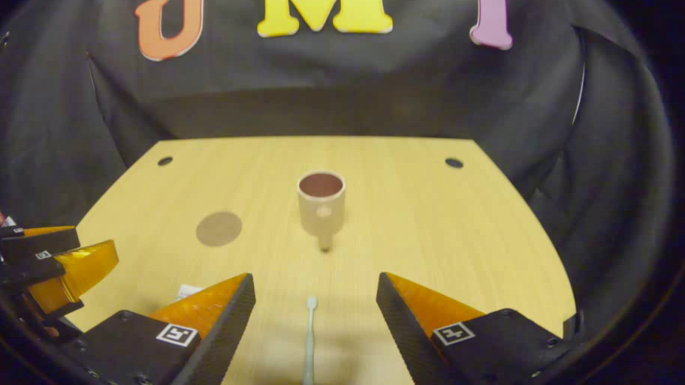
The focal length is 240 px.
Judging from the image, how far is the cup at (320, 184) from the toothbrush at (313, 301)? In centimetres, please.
22.5 centimetres
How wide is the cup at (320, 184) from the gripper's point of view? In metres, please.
0.070 metres
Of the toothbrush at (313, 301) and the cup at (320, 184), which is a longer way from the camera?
The cup
